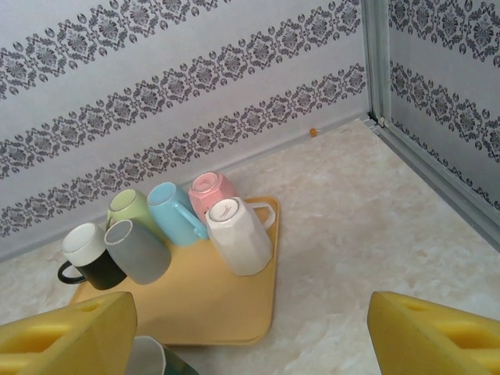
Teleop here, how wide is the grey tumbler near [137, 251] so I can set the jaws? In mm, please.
Roughly 74 millimeters.

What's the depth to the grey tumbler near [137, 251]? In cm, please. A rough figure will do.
Roughly 49 centimeters.

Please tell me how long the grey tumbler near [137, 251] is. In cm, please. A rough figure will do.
Roughly 12 centimeters.

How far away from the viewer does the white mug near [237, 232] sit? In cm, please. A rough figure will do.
Roughly 42 centimeters.

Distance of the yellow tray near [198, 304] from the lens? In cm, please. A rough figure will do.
Roughly 47 centimeters.

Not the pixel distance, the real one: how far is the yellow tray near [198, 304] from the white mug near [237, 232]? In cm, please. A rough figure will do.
Roughly 14 centimeters.

